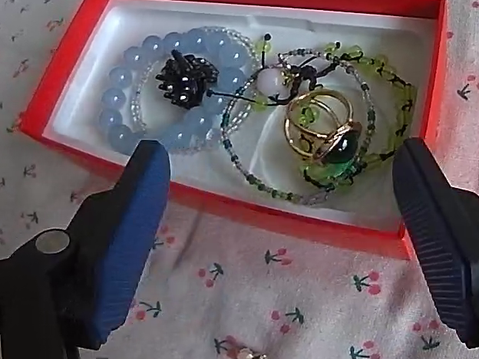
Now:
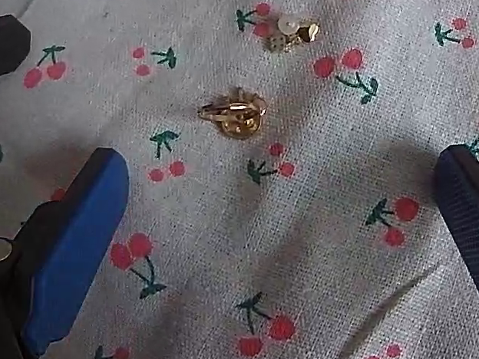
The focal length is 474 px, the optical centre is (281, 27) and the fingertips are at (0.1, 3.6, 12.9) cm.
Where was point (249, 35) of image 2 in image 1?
[224, 356]
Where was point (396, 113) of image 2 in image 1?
out of view
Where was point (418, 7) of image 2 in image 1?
[336, 337]
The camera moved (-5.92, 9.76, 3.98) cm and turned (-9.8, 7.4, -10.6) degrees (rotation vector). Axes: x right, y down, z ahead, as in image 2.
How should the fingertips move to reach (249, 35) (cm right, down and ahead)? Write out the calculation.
Match in image 1: (224, 356)
Lens distortion: too large to triangulate
Depth by eye: about 13.6 cm
Right of the camera = (x - centre x) * depth / focal length = (249 - 281) * 13.6 / 474 = -0.9 cm
Down from the camera = (y - centre y) * depth / focal length = (35 - 27) * 13.6 / 474 = 0.2 cm
Offset = (right, down, depth) - fingertips = (-0.9, 0.2, 13.6) - (0.1, 3.6, 12.9) = (-1.0, -3.4, 0.7) cm
Would closing now pinch that exact spot? no
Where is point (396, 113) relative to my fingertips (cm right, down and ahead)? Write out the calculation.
Match in image 1: out of view, so can't triangulate
Depth by eye: about 11.9 cm
Right of the camera = (x - centre x) * depth / focal length = (396 - 281) * 11.9 / 474 = 2.9 cm
Down from the camera = (y - centre y) * depth / focal length = (113 - 27) * 11.9 / 474 = 2.2 cm
Offset = (right, down, depth) - fingertips = (2.9, 2.2, 11.9) - (0.1, 3.6, 12.9) = (2.8, -1.4, -1.0) cm
Would closing now pinch that exact spot? maybe
